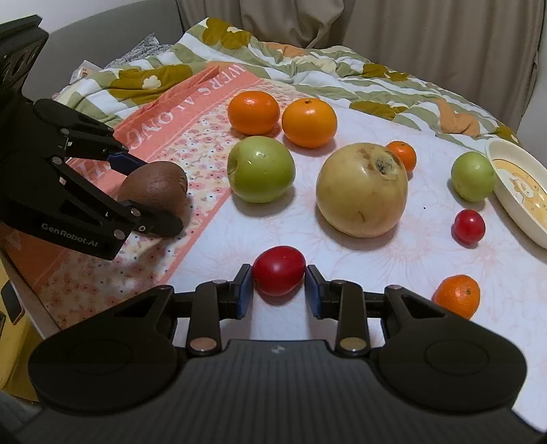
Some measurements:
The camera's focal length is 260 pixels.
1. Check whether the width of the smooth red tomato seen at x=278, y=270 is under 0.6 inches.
no
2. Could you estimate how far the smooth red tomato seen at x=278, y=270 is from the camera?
Roughly 5.3 inches from the viewpoint.
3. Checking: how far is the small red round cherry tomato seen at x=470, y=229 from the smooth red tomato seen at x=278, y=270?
I get 6.8 inches.
